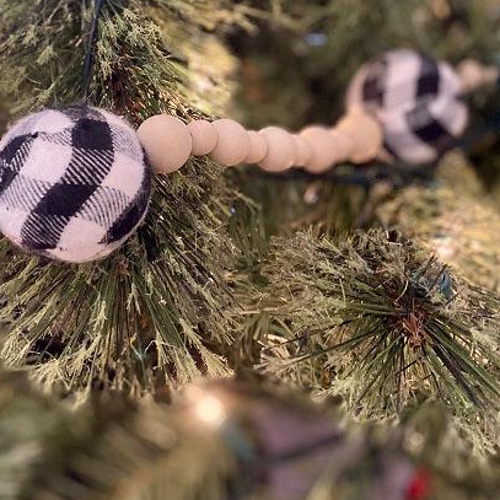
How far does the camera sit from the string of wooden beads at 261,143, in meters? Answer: Looking through the camera, the string of wooden beads at 261,143 is about 0.312 meters away.
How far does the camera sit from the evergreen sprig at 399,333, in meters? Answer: Looking through the camera, the evergreen sprig at 399,333 is about 0.288 meters away.
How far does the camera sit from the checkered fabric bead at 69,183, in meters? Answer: Looking through the camera, the checkered fabric bead at 69,183 is about 0.263 meters away.
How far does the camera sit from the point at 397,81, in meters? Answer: Looking through the camera, the point at 397,81 is about 0.378 meters away.
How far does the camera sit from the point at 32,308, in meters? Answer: Looking through the camera, the point at 32,308 is about 0.288 meters away.
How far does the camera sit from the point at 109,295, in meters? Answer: Looking through the camera, the point at 109,295 is about 0.287 meters away.
